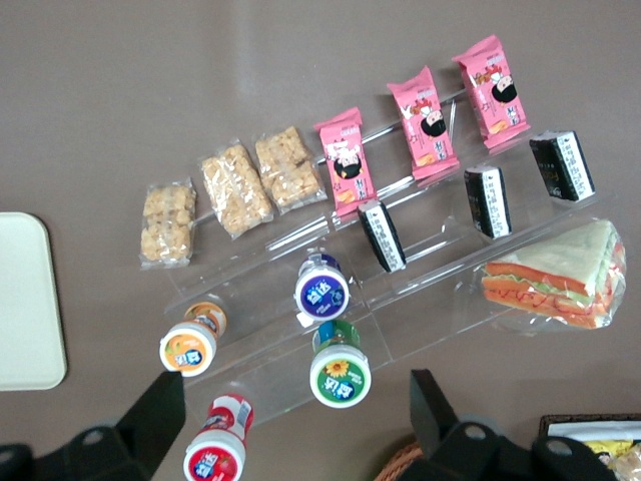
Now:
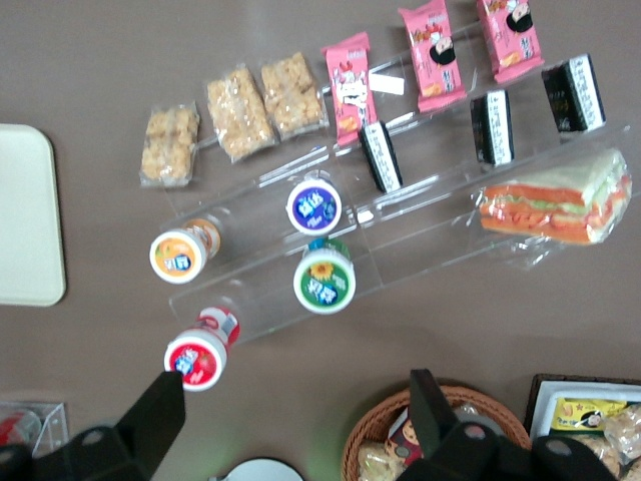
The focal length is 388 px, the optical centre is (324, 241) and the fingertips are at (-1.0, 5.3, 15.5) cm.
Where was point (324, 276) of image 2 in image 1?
[340, 373]
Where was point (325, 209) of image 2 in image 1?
[333, 296]
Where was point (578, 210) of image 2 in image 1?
[582, 300]
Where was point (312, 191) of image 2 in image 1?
[320, 281]
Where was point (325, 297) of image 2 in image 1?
[341, 392]
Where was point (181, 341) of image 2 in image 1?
[200, 446]
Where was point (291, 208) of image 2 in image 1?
[300, 297]
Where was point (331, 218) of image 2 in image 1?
[339, 305]
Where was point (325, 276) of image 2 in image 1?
[340, 373]
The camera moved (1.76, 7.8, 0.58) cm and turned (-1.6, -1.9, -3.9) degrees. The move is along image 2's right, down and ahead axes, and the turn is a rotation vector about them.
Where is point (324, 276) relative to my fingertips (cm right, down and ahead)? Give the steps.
Match in image 1: (340, 373)
Lens distortion: small
Corrected for the turn = (340, 373) rotated by (1.6, 1.9, 3.9) degrees = (344, 362)
Parallax in y = 362 - 276 = 86 px
Pixels from centre = 362 - 241 = 121 px
Depth = (focal length * move down - pixels from centre * move ahead) / parallax = (388 * 7.8 - 121 * 0.58) / 86 = (3026.4 - 70.18) / 86 = 2956.22 / 86 = 34.4 cm
Right of the camera = (x - centre x) * depth / focal length = (324 - 324) * 34.4 / 388 = 0.0 cm
Down from the camera = (y - centre y) * depth / focal length = (276 - 241) * 34.4 / 388 = 3.1 cm
Offset = (right, down, depth) - fingertips = (0.0, 3.1, 34.4) - (-1.0, 5.3, 15.5) = (1.0, -2.2, 18.9) cm
Between the fingers? no
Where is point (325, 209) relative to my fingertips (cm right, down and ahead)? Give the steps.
Match in image 1: (333, 296)
Lens distortion: small
Corrected for the turn = (333, 296) rotated by (1.6, 1.9, 3.9) degrees = (342, 286)
Parallax in y = 286 - 209 = 77 px
Pixels from centre = 286 - 241 = 45 px
Depth = (focal length * move down - pixels from centre * move ahead) / parallax = (388 * 7.8 - 45 * 0.58) / 77 = (3026.4 - 26.1) / 77 = 3000.3 / 77 = 39.0 cm
Right of the camera ~ 0.0 cm
Down from the camera ~ -3.1 cm
Offset = (right, down, depth) - fingertips = (0.0, -3.1, 39.0) - (-1.0, 5.3, 15.5) = (1.0, -8.4, 23.5) cm
Between the fingers? no
